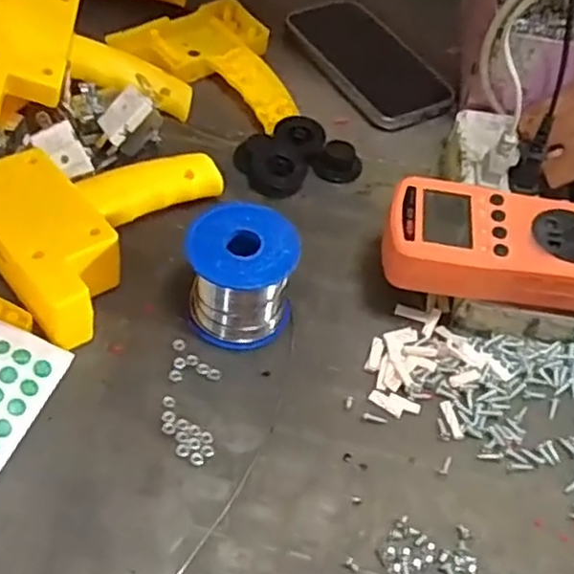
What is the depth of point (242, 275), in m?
0.372
